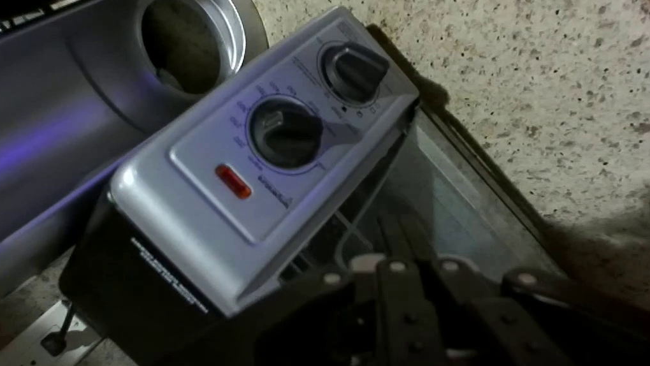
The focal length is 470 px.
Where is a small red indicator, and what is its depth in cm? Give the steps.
Location: (225, 173)
Endpoints: (218, 165), (248, 197)
Apparent span = √((248 - 218)² + (197 - 165)²) = 44 px
Actual span ≈ 2.0 cm
Distance = focal length · actual span / apparent span = 470 · 2.0 / 44 = 21.4 cm
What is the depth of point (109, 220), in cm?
23.0
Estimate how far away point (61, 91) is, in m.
0.351
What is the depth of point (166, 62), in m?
0.463
